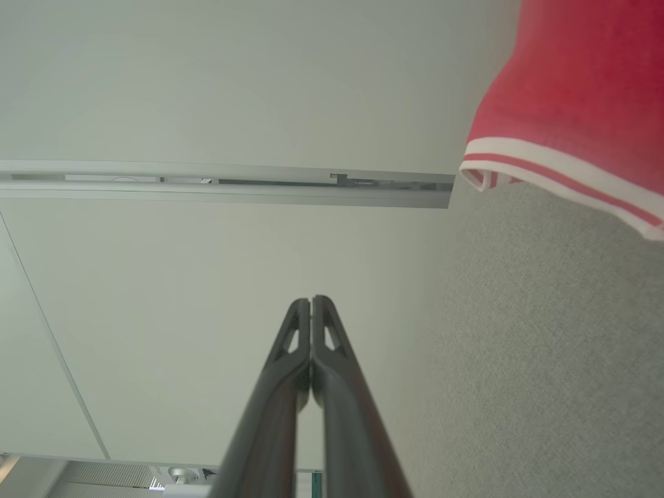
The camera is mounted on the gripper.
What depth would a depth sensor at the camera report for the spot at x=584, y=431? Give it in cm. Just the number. 18.6
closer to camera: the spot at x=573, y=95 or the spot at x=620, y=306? spot at x=573, y=95
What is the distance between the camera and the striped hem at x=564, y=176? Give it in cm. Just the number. 14.4
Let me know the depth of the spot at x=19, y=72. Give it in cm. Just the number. 48.9
